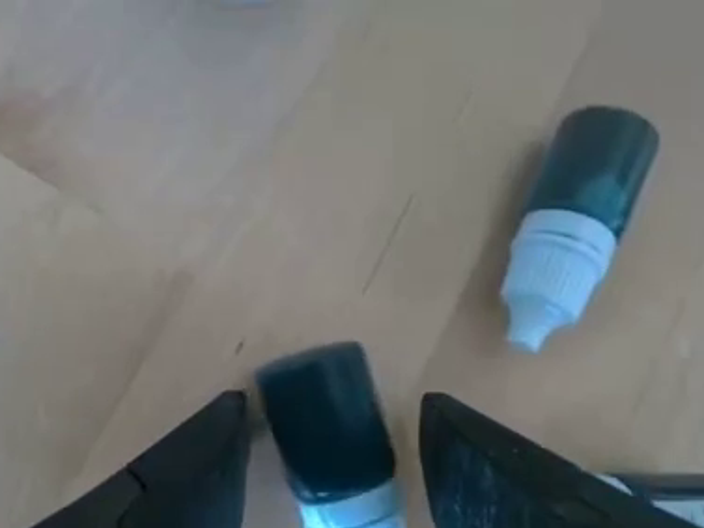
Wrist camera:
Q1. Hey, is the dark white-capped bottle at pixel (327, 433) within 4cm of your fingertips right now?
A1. Yes.

